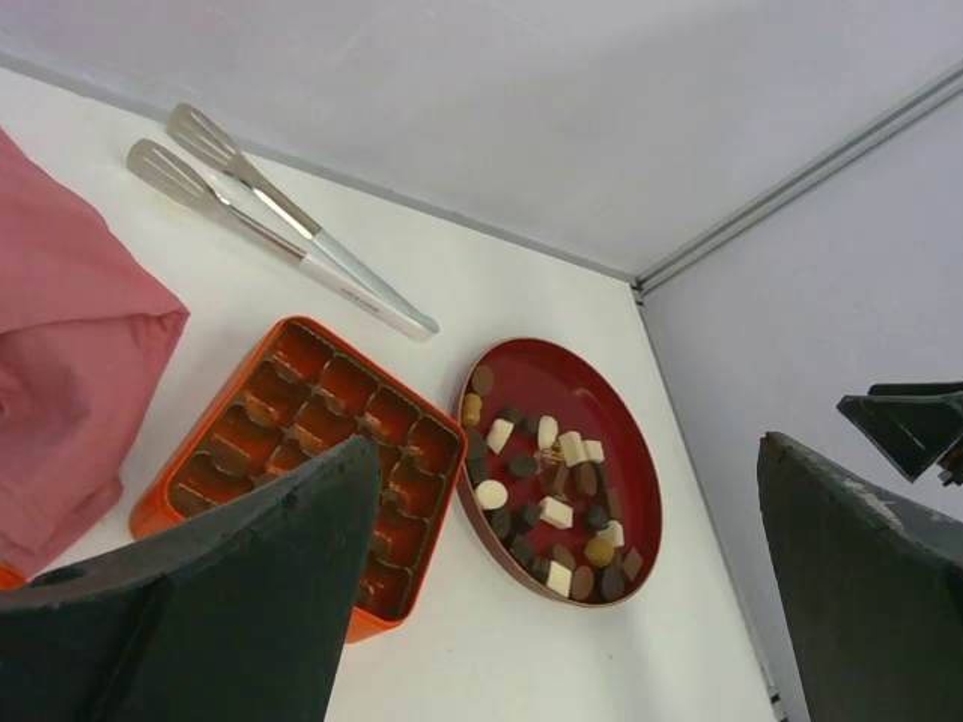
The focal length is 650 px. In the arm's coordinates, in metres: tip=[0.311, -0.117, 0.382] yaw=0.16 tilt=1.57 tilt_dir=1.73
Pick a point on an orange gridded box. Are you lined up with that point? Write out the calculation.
Orange gridded box: pixel (304, 397)
Where the gripper would land, going straight down: (111, 712)
Offset right in the picture ≈ 0.036 m
Offset up in the picture ≈ 0.209 m
Picture right, in the arm's axes = (cos(yaw), sin(yaw)) = (cos(0.16), sin(0.16)) = (0.987, 0.159)
Picture up, in the arm's axes = (-sin(yaw), cos(yaw)) = (-0.159, 0.987)
Move = offset right * picture right + offset up * picture up = 0.036 * (0.987, 0.159) + 0.209 * (-0.159, 0.987) = (0.002, 0.212) m
Target = tip + move = (0.311, -0.117) + (0.002, 0.212) = (0.313, 0.095) m
Distance to move = sqrt(0.002^2 + 0.212^2) = 0.212 m
Lined up (within 0.02 m)? 0.212 >= 0.02, so no
